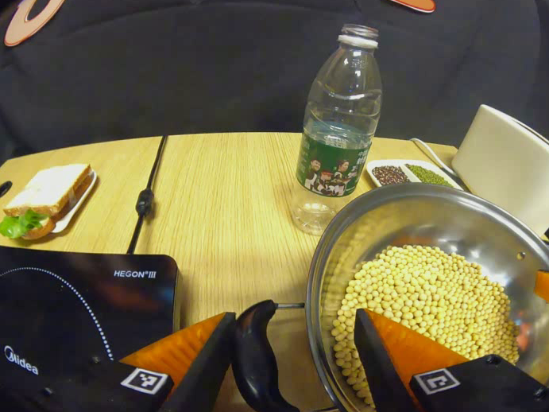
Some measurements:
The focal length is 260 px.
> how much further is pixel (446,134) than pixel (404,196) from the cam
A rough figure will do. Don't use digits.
Ten inches
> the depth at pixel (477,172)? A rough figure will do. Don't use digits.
Twelve inches
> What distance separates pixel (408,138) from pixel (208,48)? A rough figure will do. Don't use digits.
Nineteen inches
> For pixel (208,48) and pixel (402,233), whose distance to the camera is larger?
Pixel (208,48)
